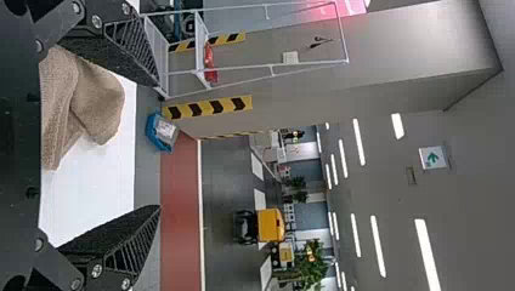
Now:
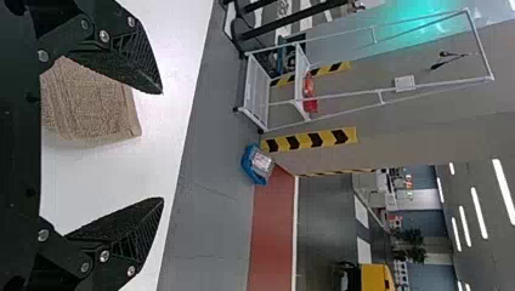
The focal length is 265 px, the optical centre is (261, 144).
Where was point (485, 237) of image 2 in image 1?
[346, 176]
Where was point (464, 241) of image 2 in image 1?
[333, 182]
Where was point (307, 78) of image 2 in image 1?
[207, 47]
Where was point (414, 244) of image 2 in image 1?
[299, 188]
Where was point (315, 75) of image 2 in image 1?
[214, 44]
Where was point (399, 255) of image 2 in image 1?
[287, 199]
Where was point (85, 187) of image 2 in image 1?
[84, 178]
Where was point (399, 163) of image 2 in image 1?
[287, 125]
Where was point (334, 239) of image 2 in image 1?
[235, 193]
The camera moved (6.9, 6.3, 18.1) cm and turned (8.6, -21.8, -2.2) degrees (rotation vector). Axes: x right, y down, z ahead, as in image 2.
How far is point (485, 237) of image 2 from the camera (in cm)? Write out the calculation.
Match in image 1: (346, 176)
Lens distortion: small
Without the rotation = (346, 176) rotated by (-8.6, 21.8, 2.2) degrees = (484, 237)
Shift in x = 484 - 485 = -1 px, too small to triangulate
Estimated depth ~ 635.1 cm
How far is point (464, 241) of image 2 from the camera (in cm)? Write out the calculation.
Match in image 1: (333, 182)
Lens distortion: small
Without the rotation = (333, 182) rotated by (-8.6, 21.8, 2.2) degrees = (464, 243)
Shift in y = 243 - 241 = 2 px, too small to triangulate
Estimated depth ~ 884.2 cm
